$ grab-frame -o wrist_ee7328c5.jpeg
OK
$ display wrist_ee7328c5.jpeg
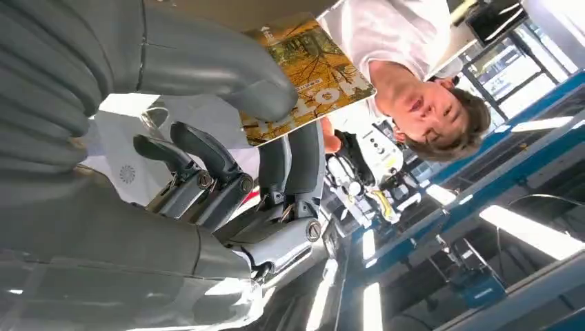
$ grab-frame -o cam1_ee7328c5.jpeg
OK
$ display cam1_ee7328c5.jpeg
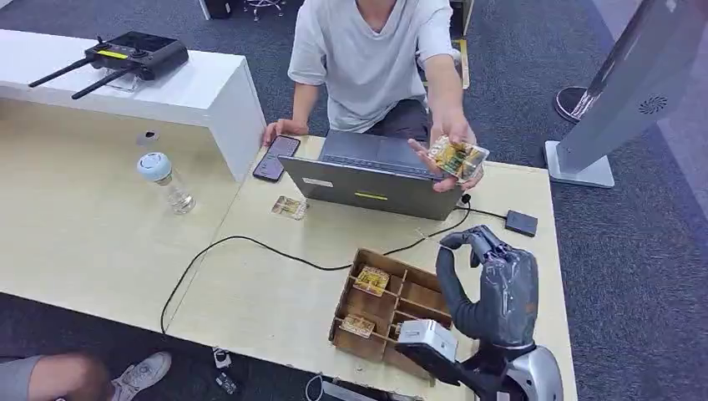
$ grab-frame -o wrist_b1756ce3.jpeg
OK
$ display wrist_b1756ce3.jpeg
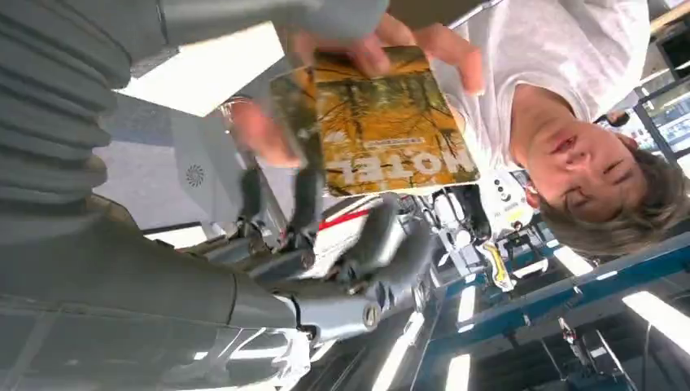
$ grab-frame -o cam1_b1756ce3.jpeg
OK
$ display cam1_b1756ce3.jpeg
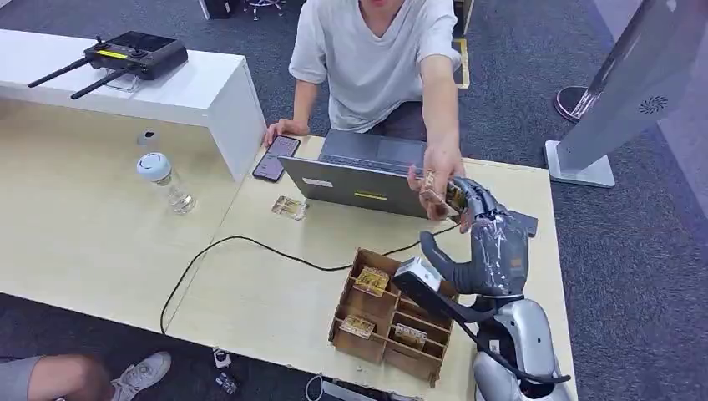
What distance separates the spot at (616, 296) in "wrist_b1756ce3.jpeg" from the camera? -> 3.14 meters
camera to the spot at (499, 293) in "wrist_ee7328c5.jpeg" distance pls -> 1.87 meters
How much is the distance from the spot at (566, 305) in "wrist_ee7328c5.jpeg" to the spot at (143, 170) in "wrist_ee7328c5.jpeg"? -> 2.63 meters
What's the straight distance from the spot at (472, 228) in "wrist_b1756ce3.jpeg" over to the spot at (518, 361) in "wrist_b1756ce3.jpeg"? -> 2.04 meters
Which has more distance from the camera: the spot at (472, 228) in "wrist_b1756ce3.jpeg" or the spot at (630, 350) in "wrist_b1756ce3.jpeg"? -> The spot at (630, 350) in "wrist_b1756ce3.jpeg"
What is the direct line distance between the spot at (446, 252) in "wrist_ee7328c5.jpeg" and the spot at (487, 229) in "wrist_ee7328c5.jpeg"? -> 1.55 meters
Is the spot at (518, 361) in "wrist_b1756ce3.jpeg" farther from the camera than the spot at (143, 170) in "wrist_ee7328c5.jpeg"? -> Yep
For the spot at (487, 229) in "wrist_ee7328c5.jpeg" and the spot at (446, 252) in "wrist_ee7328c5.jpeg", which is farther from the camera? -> The spot at (487, 229) in "wrist_ee7328c5.jpeg"
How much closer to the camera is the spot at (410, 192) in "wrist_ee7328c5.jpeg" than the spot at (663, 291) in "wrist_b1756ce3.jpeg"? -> 0.94 meters
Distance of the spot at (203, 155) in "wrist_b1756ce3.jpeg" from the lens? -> 1.44 meters
